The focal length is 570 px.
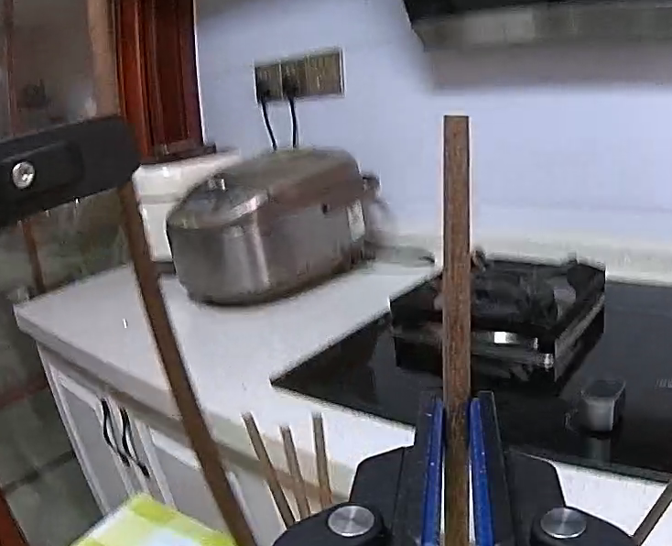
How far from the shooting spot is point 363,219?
0.978 m

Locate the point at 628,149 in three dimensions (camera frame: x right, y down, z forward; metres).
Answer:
(0.443, -0.194, 0.770)

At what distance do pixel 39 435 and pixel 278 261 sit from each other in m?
0.934

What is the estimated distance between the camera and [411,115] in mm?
1012

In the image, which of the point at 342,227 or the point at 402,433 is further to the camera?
the point at 342,227

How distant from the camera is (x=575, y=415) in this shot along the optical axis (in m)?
0.461

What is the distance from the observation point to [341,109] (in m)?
1.115

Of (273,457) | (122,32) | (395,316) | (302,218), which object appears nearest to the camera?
(273,457)

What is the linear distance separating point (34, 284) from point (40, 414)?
1.084 ft

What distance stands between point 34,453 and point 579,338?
134.3cm

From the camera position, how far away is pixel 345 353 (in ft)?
2.169

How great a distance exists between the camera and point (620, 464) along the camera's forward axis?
1.254 ft

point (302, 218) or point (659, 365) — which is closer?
point (659, 365)

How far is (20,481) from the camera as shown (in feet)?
4.070

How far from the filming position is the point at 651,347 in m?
0.551

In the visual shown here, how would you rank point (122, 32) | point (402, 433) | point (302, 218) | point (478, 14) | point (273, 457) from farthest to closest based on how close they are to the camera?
point (122, 32), point (302, 218), point (478, 14), point (273, 457), point (402, 433)

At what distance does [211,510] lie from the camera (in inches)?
29.17

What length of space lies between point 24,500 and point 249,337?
1005 millimetres

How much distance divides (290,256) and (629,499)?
2.065 ft

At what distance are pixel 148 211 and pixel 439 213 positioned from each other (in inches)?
22.28

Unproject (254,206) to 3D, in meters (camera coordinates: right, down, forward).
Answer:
(-0.123, -0.097, 0.831)

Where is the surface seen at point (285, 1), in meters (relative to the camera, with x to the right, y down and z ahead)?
(-0.133, -0.586, 1.136)

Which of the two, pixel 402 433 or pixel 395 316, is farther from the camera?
pixel 395 316
